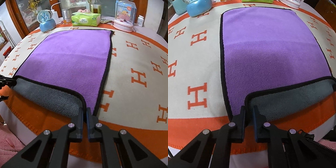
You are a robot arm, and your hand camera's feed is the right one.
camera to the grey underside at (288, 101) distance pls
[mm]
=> 132
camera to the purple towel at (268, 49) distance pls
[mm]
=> 159
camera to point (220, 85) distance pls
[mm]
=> 140
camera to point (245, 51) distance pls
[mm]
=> 153
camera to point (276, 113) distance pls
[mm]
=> 125
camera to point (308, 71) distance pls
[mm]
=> 159
